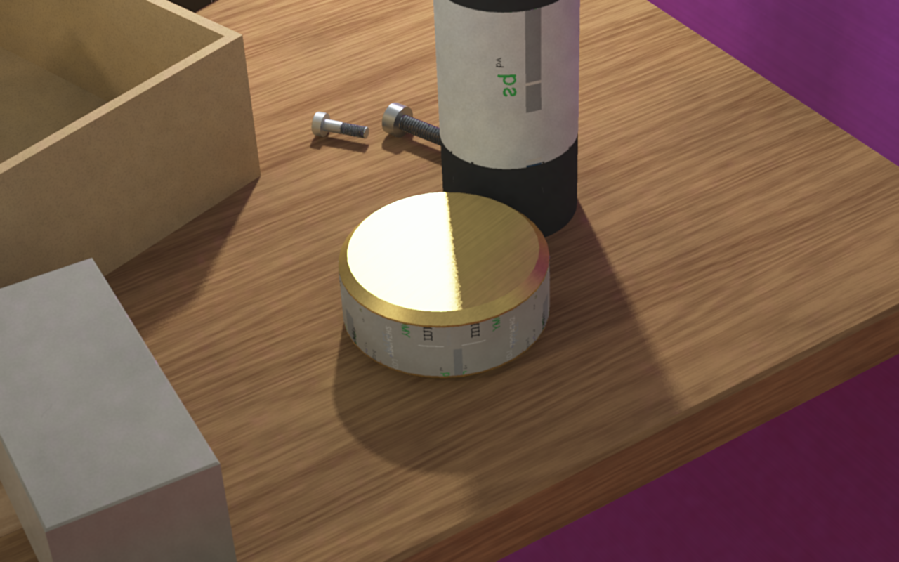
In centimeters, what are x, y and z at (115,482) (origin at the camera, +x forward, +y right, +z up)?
(56.9, -11.1, -6.7)

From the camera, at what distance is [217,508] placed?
23.09 inches

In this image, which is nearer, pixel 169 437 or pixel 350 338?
pixel 169 437

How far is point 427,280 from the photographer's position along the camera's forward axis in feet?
2.20

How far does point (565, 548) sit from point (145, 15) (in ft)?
2.02

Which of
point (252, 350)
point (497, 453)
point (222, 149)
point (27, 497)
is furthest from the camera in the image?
point (222, 149)

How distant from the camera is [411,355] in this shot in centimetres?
66.9

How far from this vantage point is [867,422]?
873 millimetres

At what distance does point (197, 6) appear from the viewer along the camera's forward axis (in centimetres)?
90.9

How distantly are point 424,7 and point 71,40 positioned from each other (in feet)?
0.62

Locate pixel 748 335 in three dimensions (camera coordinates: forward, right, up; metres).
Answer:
(0.692, 0.121, -0.022)

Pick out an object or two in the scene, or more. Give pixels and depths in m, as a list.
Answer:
- bolt (341, 128): 0.806 m

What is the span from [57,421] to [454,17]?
22.5 cm

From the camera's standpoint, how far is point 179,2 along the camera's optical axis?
898 mm

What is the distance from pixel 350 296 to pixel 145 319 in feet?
0.32

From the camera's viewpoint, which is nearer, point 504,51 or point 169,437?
point 169,437

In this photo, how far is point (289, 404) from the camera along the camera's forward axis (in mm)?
670

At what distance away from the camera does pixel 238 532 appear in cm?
61.9
